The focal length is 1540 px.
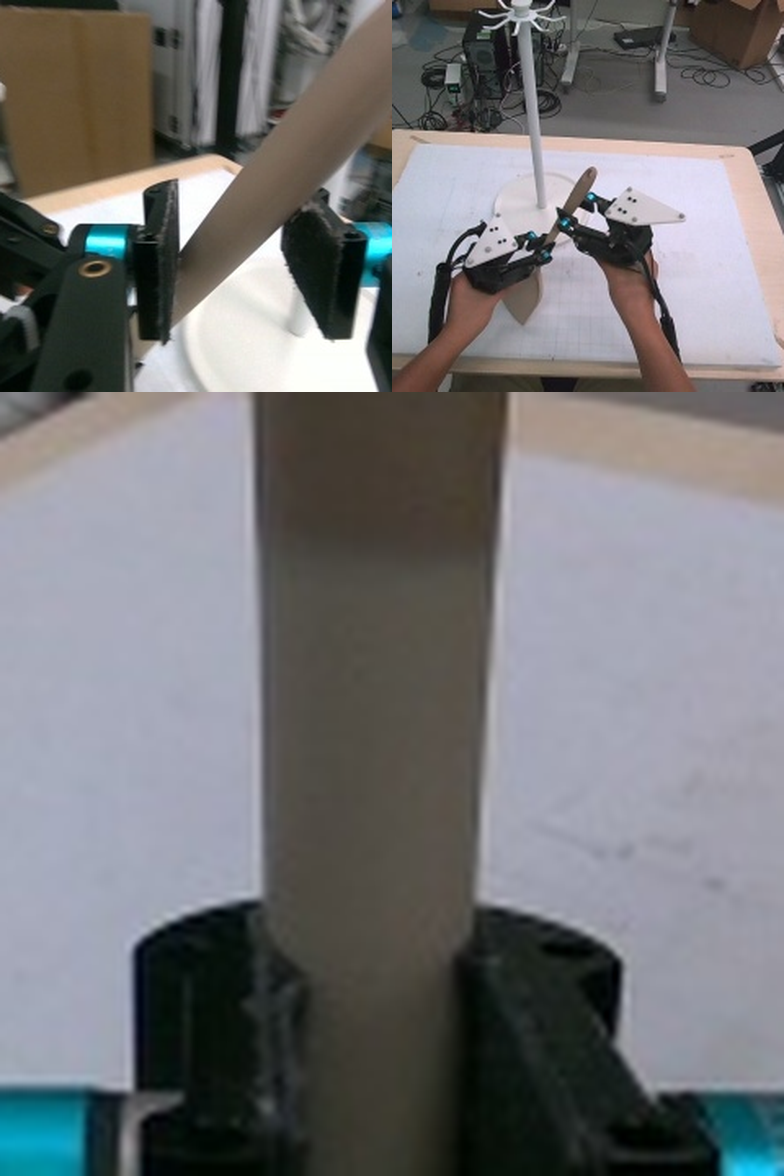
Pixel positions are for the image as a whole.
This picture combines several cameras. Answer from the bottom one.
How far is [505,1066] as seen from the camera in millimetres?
90

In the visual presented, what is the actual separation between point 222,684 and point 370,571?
0.355 metres

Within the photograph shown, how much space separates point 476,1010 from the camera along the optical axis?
0.098 meters

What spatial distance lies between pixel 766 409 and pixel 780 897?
7.381 ft

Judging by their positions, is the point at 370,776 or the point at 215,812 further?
the point at 215,812

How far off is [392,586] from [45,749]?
337 mm

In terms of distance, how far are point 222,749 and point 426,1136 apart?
31.7cm

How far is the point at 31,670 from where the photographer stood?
0.446 m

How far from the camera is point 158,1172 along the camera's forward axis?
0.246ft

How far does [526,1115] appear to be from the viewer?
8.5 cm

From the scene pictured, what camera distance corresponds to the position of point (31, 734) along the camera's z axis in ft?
1.366

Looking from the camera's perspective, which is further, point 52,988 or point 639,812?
point 639,812

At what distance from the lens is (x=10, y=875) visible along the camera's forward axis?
1.192 ft

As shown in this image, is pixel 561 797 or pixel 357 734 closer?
pixel 357 734

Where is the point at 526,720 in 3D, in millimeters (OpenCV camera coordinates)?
(34, -16, 419)

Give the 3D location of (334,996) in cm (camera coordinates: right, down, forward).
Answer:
(-0.4, 1.3, 9.5)

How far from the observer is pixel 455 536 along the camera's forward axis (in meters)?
0.088

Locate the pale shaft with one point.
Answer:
(363, 826)
